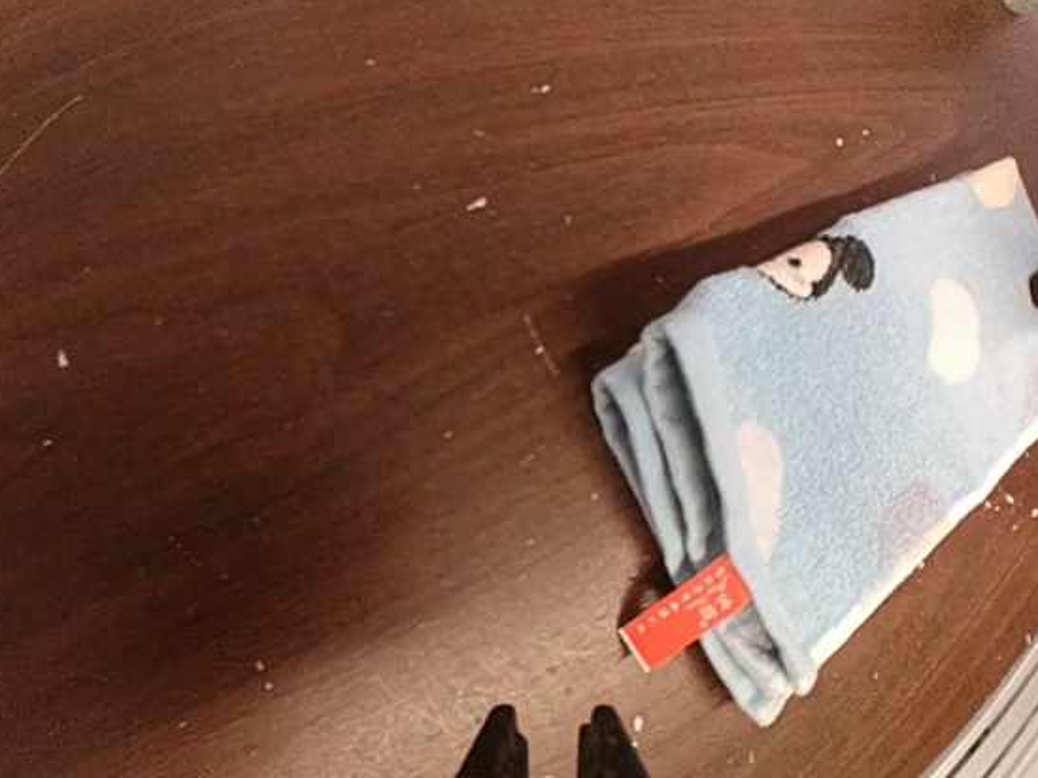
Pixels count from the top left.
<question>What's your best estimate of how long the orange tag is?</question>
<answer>0.04 m</answer>
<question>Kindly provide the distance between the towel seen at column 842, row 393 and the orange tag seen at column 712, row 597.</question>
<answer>0.08 m</answer>
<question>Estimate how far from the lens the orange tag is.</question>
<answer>0.17 m</answer>
